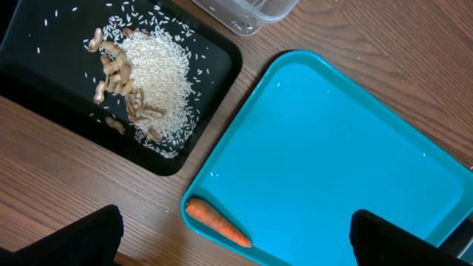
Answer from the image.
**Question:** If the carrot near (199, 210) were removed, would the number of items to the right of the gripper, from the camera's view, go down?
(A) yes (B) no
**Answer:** (B)

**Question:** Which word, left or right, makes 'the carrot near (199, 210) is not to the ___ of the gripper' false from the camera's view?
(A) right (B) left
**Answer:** (B)

